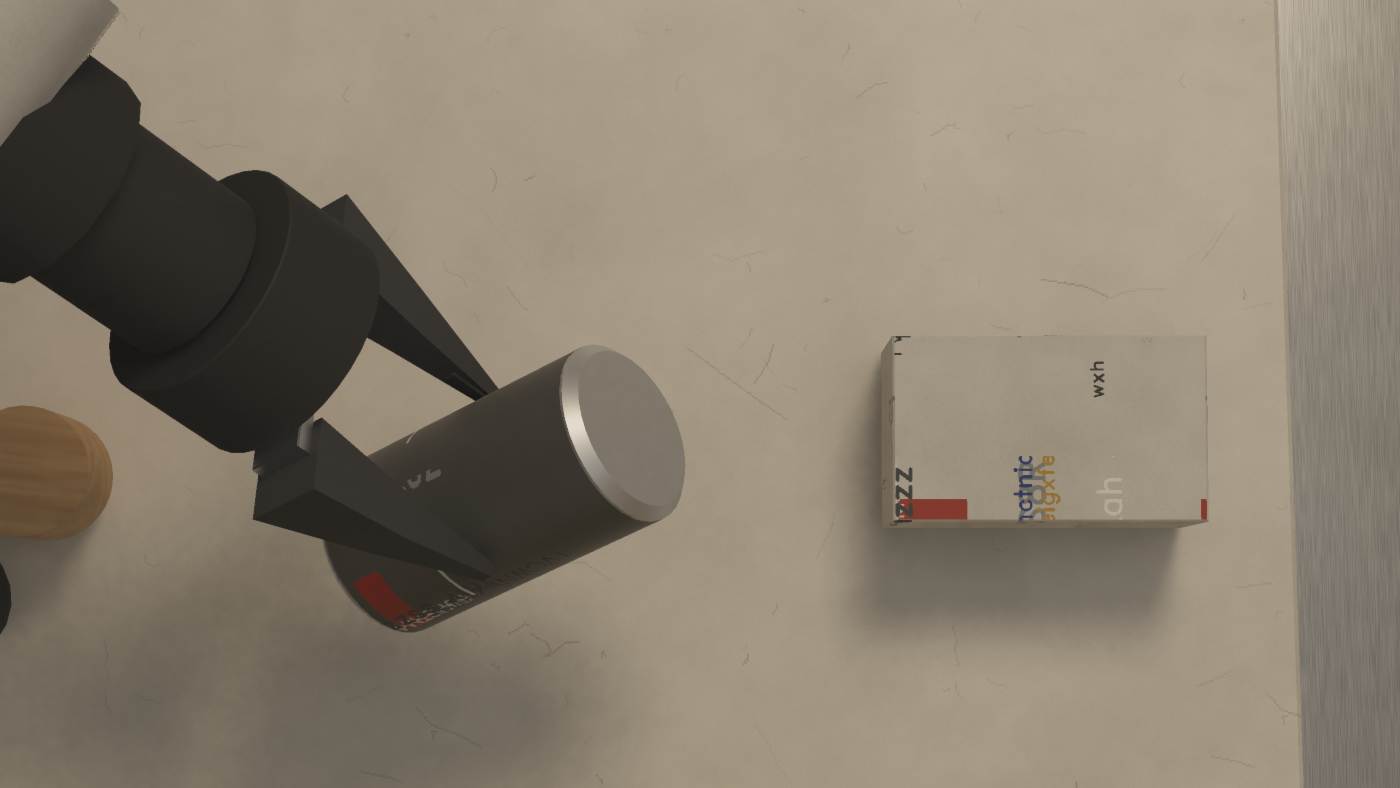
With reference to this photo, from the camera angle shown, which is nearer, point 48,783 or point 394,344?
point 394,344

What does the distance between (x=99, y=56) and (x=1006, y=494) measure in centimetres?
41.1

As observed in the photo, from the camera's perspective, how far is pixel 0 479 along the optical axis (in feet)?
3.862

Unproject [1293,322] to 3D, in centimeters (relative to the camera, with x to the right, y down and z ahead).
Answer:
(39.0, -4.7, 200.0)

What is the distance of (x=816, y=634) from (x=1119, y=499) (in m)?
0.143

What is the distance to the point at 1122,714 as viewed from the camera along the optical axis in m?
1.219

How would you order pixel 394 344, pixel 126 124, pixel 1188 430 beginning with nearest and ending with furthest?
pixel 126 124
pixel 394 344
pixel 1188 430

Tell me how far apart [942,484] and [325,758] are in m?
0.274

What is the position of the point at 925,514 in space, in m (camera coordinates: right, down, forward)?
(0.085, 0.046, 1.153)

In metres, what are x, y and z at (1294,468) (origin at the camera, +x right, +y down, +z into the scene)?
(0.389, 0.049, 1.992)

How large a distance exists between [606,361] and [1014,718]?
0.877ft

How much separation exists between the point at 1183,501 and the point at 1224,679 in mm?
104

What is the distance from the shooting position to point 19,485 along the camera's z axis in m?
1.177

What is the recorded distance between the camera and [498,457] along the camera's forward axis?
41.11 inches

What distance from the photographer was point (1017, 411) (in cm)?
115.6

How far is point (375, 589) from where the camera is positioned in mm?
1080

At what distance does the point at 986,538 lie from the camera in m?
1.225

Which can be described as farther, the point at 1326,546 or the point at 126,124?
the point at 1326,546

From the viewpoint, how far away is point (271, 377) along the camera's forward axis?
97.3cm

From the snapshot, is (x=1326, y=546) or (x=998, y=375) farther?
(x=1326, y=546)

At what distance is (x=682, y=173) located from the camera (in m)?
1.236

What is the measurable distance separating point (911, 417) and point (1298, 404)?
896 mm

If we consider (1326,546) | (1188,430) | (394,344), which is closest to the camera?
(394,344)
